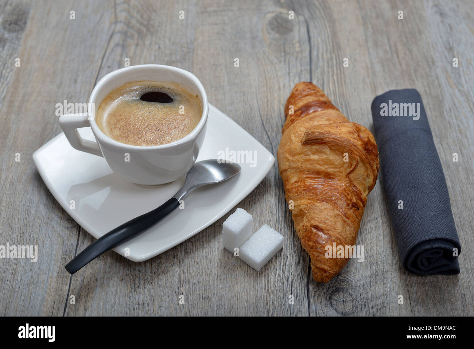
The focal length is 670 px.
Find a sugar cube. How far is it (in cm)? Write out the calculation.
Location: (237, 229)
Opposite edges: (227, 249), (246, 211)
Size in pixels = sqrt((246 - 227)^2 + (249 - 211)^2) = 42 px
Actual size: about 2.9 cm
Depth = focal length * actual size / size in pixels = 670 * 2.9 / 42 = 46.3 cm
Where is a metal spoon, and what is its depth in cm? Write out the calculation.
Location: (153, 216)
Opposite edges: (66, 269), (236, 164)
Size in pixels = sqrt((236 - 66)^2 + (269 - 164)^2) = 200 px
Actual size: about 13.3 cm
Depth = focal length * actual size / size in pixels = 670 * 13.3 / 200 = 44.6 cm
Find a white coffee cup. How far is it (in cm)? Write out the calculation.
Location: (137, 155)
Opposite edges: (59, 121), (203, 136)
Size in pixels = sqrt((203 - 59)^2 + (136 - 121)^2) = 145 px
Actual size: about 9.6 cm
Depth = focal length * actual size / size in pixels = 670 * 9.6 / 145 = 44.4 cm
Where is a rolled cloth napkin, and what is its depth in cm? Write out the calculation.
Location: (414, 185)
Opposite edges: (393, 90), (435, 273)
Size in pixels = sqrt((435 - 393)^2 + (273 - 90)^2) = 188 px
Actual size: about 13.4 cm
Depth = focal length * actual size / size in pixels = 670 * 13.4 / 188 = 47.8 cm
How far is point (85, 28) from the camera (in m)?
0.604
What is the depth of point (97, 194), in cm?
46.5
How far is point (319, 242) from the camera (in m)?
0.440
